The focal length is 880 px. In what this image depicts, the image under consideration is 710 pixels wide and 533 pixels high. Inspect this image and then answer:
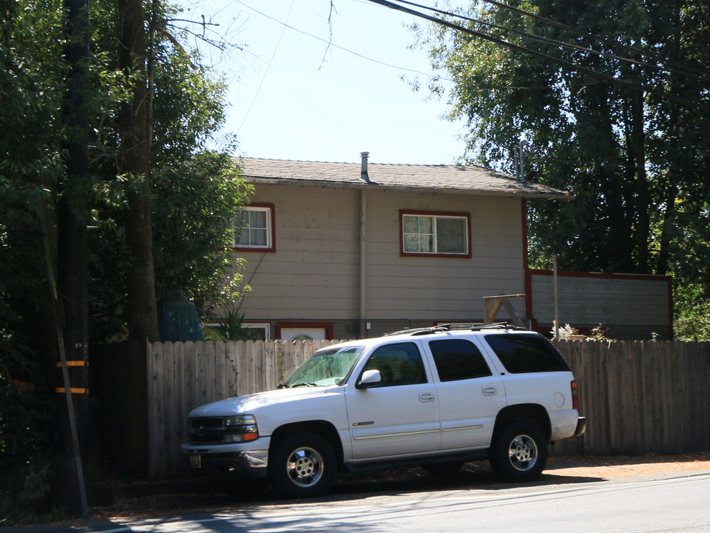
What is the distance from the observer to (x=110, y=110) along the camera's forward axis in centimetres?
1124

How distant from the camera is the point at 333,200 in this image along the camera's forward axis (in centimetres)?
1884

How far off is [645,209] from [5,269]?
20351 millimetres

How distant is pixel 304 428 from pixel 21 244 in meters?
4.03

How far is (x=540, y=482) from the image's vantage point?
11228 millimetres

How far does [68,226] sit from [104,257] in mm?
2427

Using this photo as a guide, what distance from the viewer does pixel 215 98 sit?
13810mm

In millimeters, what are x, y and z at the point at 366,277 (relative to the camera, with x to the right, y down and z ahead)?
(245, 229, 18874)

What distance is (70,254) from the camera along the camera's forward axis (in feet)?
33.6

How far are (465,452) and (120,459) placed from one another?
4.76 meters

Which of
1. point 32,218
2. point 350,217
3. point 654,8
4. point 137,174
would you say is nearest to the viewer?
point 32,218

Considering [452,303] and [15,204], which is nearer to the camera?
[15,204]

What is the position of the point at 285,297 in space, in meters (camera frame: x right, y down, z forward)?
(-1.43, 0.64, 18.32)

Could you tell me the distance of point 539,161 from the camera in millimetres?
26189

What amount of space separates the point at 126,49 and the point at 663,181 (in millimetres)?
18668

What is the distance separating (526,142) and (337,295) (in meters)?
10.4

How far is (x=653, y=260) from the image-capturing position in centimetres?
2738

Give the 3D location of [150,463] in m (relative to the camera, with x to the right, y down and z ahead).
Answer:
(-2.70, 2.61, 11.69)

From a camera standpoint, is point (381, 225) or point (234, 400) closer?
point (234, 400)

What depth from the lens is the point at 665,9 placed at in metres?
23.2

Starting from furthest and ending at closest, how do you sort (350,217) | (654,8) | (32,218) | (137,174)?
(654,8) > (350,217) > (137,174) > (32,218)

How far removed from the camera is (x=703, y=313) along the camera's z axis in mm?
29377

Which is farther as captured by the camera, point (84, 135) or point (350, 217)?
point (350, 217)
